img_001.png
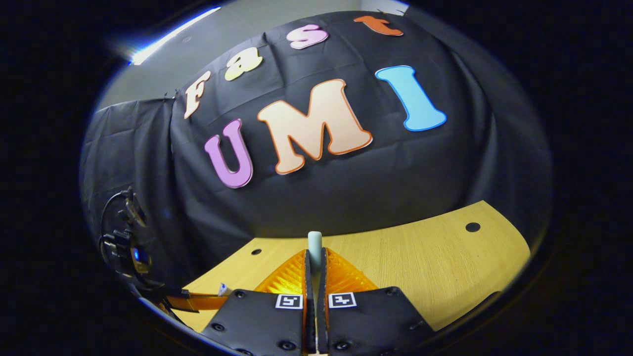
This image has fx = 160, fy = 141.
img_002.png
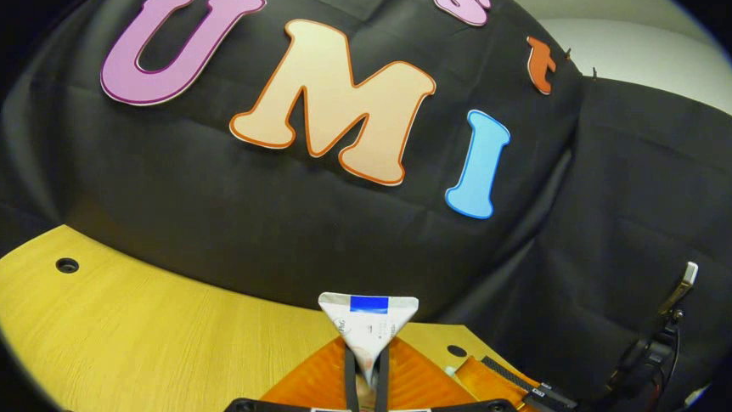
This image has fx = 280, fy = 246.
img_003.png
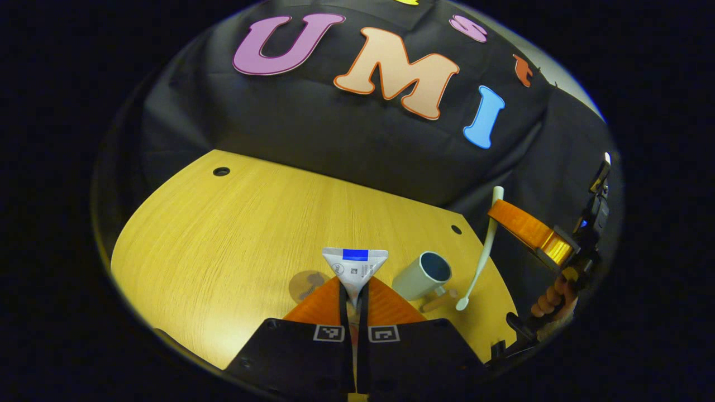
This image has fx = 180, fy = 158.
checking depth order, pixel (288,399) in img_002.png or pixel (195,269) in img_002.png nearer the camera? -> pixel (288,399) in img_002.png
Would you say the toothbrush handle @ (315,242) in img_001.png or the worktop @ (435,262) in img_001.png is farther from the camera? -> the worktop
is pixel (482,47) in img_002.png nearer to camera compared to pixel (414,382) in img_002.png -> no
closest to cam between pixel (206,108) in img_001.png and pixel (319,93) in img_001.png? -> pixel (319,93) in img_001.png
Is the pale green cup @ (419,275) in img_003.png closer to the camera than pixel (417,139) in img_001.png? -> yes
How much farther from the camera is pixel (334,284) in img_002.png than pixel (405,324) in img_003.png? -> 45.8 centimetres
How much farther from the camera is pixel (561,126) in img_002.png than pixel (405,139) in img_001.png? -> 21.5 centimetres
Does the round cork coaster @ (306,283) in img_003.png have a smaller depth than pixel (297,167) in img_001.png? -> yes
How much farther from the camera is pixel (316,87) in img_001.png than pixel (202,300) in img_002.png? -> 11.2 centimetres
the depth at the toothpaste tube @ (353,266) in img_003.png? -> 12.4 centimetres
